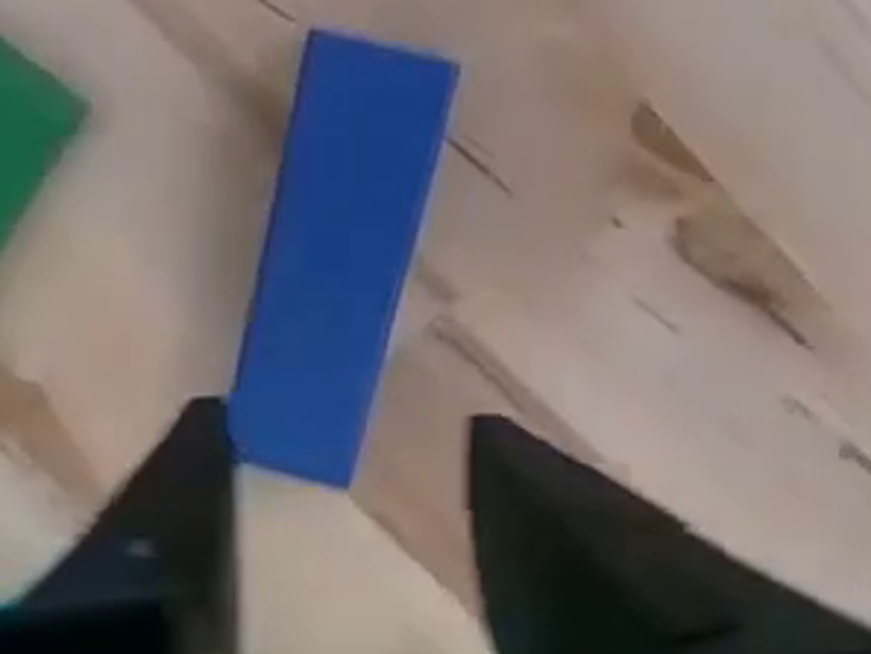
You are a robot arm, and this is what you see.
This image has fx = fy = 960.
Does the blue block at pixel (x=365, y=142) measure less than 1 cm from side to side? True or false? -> False
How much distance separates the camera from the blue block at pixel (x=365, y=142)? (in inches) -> 5.8
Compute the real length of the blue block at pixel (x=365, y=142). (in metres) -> 0.072
